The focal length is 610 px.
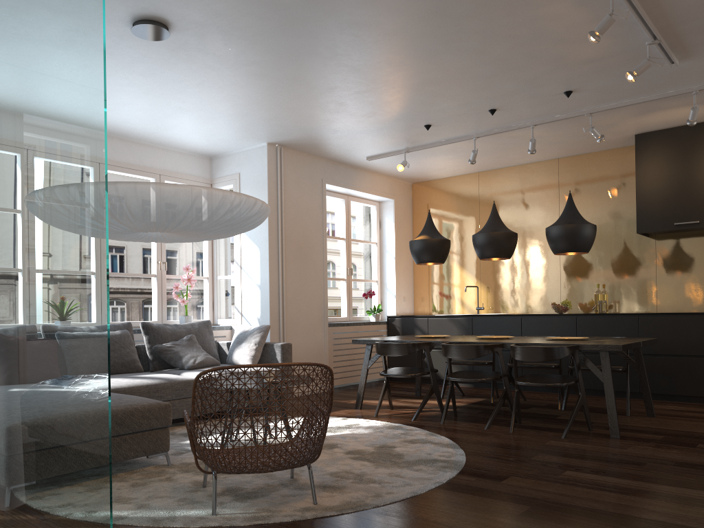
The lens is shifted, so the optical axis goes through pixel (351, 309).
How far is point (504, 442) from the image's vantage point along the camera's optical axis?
4.33m

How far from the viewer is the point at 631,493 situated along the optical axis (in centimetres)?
310

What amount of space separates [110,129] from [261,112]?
1624 millimetres

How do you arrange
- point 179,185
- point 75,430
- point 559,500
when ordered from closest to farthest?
point 75,430, point 559,500, point 179,185

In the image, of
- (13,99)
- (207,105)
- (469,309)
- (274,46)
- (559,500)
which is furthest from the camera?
(469,309)

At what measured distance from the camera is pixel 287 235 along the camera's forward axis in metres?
6.78

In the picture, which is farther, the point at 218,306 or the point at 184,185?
the point at 218,306

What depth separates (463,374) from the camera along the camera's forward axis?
5.18 metres

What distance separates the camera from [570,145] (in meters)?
6.87

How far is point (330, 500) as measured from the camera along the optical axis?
3.02 meters

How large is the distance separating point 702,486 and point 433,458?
4.85 feet

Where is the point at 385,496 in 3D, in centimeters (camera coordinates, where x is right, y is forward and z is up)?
(17, 307, -94)

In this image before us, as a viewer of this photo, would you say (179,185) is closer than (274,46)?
Yes

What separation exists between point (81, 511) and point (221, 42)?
10.5 feet

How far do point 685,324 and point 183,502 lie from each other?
5.12 metres

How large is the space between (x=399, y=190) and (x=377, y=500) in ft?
20.2

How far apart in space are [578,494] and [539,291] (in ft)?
15.8

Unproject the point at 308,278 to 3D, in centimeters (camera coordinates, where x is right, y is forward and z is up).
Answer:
(-51, 704, 36)

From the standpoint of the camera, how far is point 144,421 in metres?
3.61

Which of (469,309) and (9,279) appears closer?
(9,279)

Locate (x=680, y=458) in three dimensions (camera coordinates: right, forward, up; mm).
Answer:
(2054, 3796, -927)

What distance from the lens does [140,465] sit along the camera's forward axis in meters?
3.79

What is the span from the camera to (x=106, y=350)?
2.06 metres
